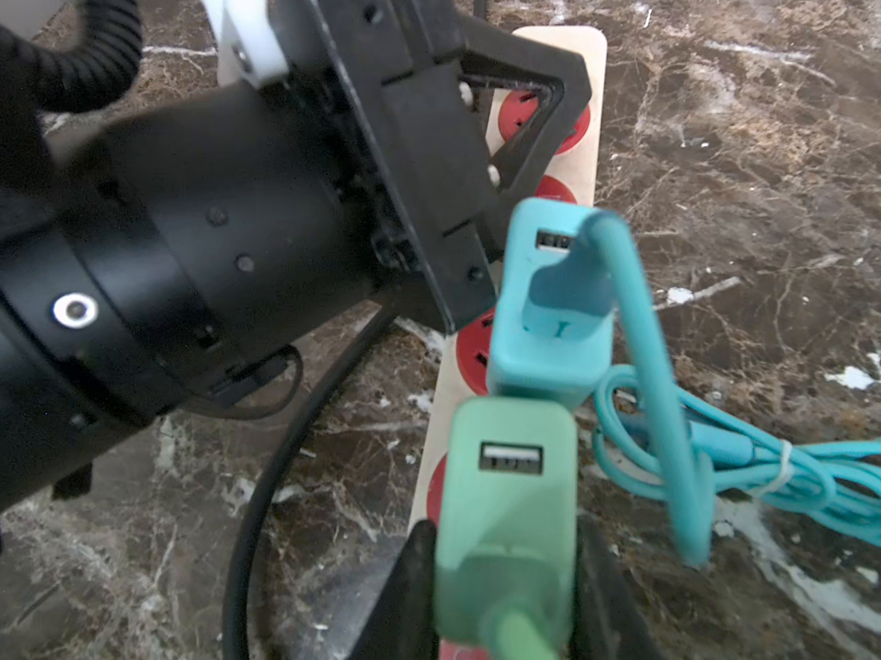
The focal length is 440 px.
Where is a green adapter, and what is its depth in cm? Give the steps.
Pixel: (512, 466)
Opposite edges: (438, 531), (575, 538)
Span in the image = √((575 - 438)² + (538 - 531)²) = 137 px
Actual span ≈ 2.5 cm
Depth = focal length × actual span / span in the image = 440 × 2.5 / 137 = 8.0 cm
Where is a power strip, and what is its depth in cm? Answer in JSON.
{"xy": [568, 182], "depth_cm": 16.3}
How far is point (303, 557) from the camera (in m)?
0.156
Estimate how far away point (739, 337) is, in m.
0.164
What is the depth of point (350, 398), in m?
0.174
